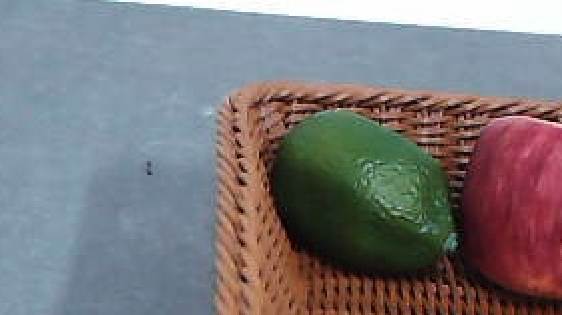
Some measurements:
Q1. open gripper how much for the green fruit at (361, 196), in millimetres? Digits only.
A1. 57

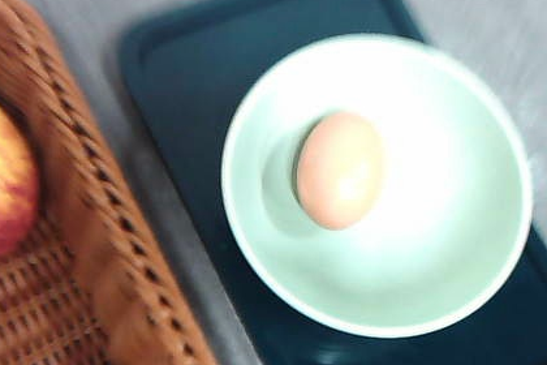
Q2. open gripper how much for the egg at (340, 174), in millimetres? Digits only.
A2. 43

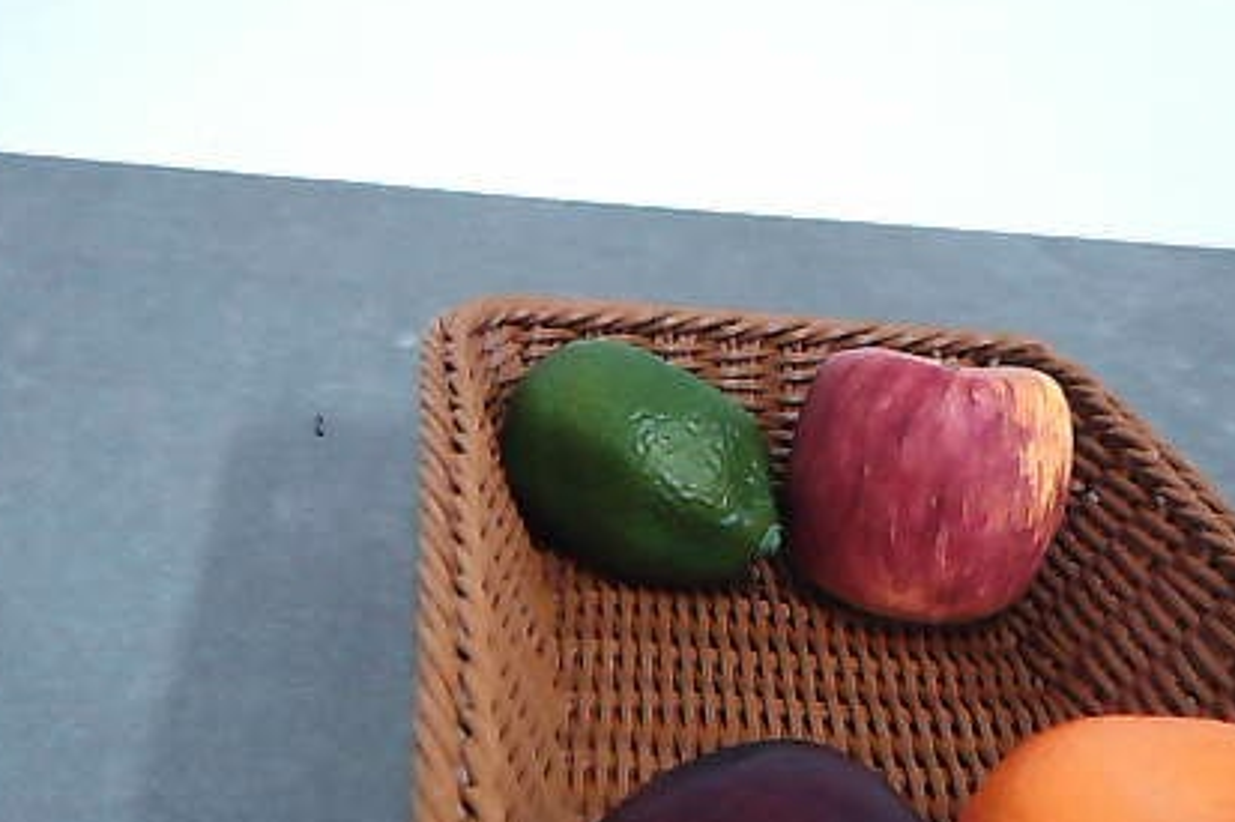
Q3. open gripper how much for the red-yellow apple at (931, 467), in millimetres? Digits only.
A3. 68

